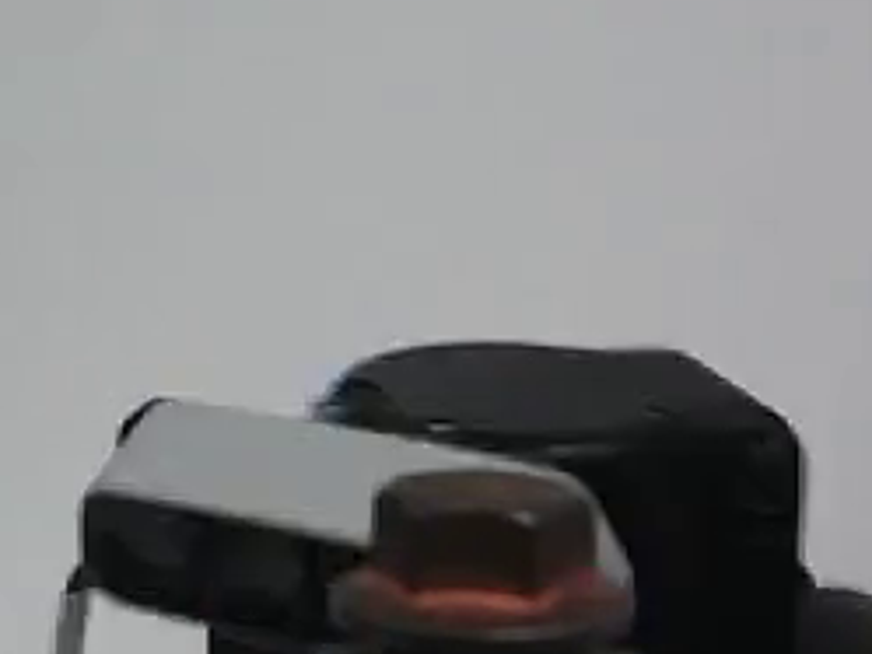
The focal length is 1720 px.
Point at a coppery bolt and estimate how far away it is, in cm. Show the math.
Pixel: (457, 529)
Edges: (377, 525), (594, 538)
Apparent size = sqrt((594 - 377)**2 + (538 - 525)**2) = 217 px
Actual size ~ 1.4 cm
Distance from the camera = focal length * actual size / apparent size = 1720 * 1.4 / 217 = 11.1 cm
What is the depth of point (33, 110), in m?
0.779
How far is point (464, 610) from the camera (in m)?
0.106
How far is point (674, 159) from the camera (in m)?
0.688
